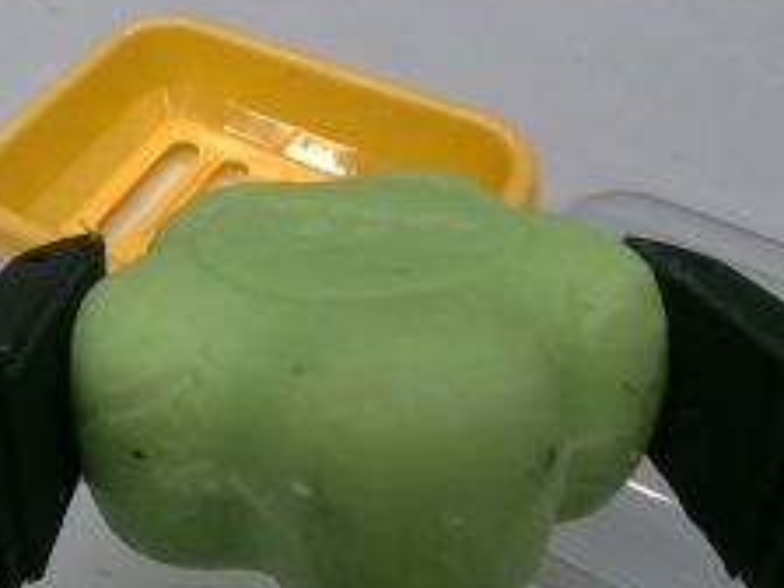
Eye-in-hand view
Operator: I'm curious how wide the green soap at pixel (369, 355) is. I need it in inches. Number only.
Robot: 2.4
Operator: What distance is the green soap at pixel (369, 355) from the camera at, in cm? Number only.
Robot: 6.6
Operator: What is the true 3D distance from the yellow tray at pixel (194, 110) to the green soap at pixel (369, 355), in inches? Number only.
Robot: 7.1
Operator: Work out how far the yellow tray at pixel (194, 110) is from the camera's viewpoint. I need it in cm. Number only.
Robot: 23.5
